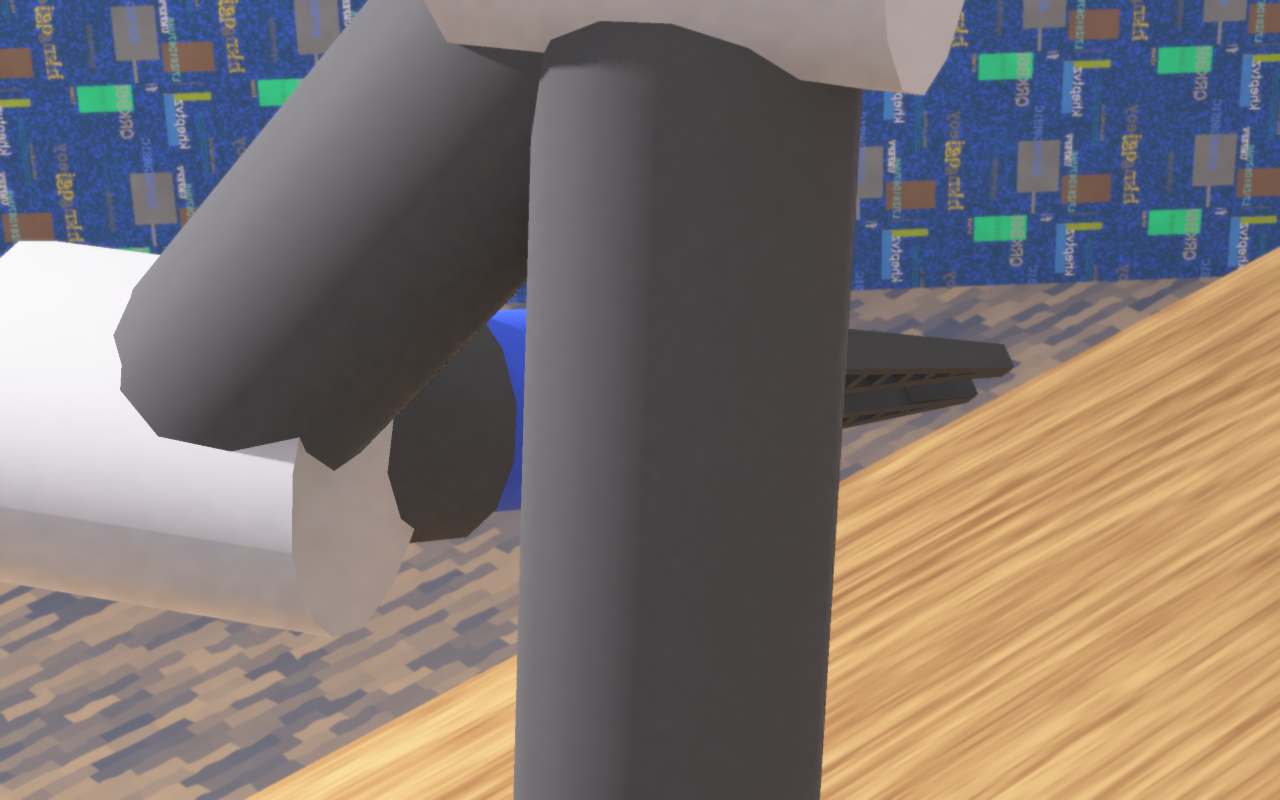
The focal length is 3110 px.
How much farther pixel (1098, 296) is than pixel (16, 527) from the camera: 2.749 m.
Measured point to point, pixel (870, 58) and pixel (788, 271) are 0.045 m apart.
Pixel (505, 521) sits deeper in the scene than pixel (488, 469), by 2.318 m.
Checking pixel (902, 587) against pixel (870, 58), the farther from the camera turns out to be pixel (902, 587).
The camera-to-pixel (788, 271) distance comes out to 0.554 m.
